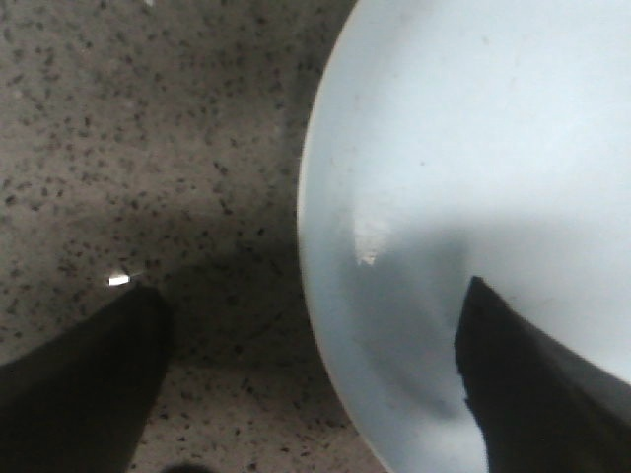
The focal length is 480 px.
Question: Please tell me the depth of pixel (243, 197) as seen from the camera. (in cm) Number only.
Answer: 12.7

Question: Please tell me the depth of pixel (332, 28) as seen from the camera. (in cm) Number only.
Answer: 12.6

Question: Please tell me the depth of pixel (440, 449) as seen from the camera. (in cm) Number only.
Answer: 13.3

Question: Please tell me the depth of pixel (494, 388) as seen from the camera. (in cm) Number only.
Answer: 9.9

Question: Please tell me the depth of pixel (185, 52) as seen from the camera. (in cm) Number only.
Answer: 12.3

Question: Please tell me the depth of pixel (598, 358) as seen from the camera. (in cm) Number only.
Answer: 13.9

